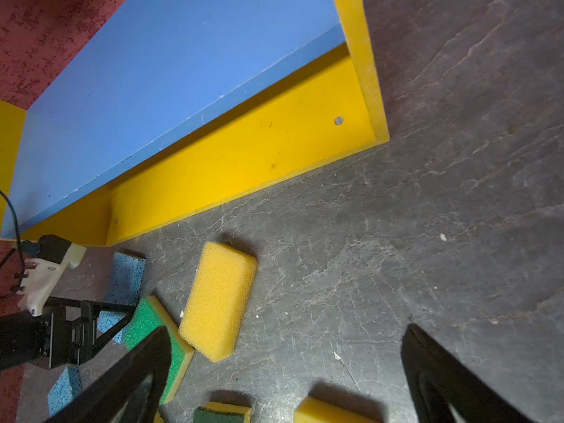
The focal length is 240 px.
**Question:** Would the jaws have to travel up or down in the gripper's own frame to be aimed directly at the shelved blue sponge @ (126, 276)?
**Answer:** down

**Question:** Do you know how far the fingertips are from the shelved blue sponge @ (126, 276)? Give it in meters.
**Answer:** 0.405 m

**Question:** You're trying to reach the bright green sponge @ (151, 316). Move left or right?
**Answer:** left

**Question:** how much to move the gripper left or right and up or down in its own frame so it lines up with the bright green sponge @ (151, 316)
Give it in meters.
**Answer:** 0.183 m to the left, then 0.185 m down

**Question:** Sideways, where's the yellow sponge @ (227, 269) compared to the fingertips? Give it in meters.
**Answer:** 0.066 m to the left

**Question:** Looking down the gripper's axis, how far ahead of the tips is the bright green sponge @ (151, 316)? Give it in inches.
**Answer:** 6.6 in

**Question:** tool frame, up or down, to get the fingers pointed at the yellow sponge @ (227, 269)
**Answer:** down

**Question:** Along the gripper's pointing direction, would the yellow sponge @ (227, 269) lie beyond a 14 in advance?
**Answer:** no

